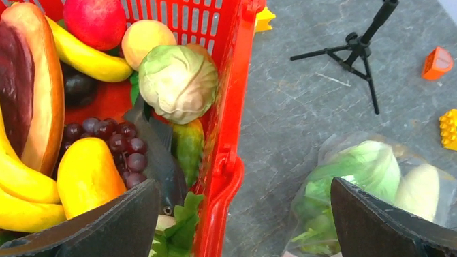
Does the TCP fall short of the pale round cabbage seen at [176, 73] after 0.37 metres along its heading?
no
How big is the sideways gap from the hand to the pale round cabbage seen at [176, 73], and which way?
The horizontal offset in the image from the tool tip to the pale round cabbage seen at [176, 73] is 0.076 metres to the left.
